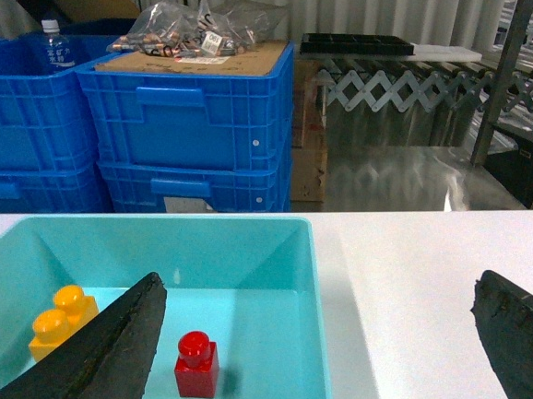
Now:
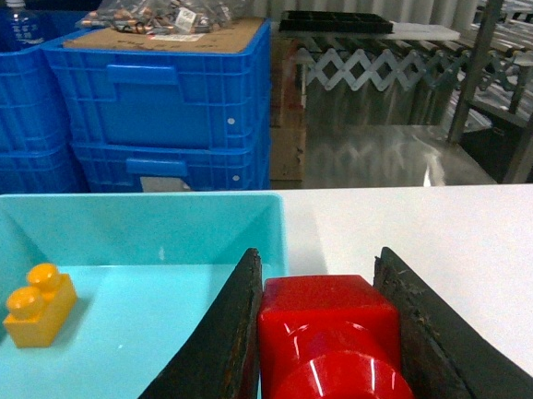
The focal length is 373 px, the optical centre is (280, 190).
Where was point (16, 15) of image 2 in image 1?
[51, 40]
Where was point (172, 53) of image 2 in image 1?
[199, 76]
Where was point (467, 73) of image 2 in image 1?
[492, 94]
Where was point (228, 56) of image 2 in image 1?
[254, 79]
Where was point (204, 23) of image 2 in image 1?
[229, 46]
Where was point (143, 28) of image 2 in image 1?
[170, 51]
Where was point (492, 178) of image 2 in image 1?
[520, 201]
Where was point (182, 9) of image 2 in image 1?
[208, 33]
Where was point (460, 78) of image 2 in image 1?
[483, 100]
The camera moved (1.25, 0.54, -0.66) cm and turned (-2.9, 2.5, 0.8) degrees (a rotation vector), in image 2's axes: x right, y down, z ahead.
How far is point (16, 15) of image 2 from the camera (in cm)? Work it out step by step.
Same point in image 1: (51, 40)
Lens distortion: small
Corrected for the turn = (51, 40) rotated by (2.9, -2.5, -0.8) degrees = (20, 16)
Shift in x = 20 - 16 = 4 px, too small to triangulate
Depth by eye ≈ 80.3 cm
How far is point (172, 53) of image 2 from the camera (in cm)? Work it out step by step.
Same point in image 1: (199, 76)
Lens distortion: small
Corrected for the turn = (199, 76) rotated by (2.9, -2.5, -0.8) degrees = (178, 55)
Shift in x = 178 - 172 = 6 px, too small to triangulate
Depth by eye ≈ 55.2 cm
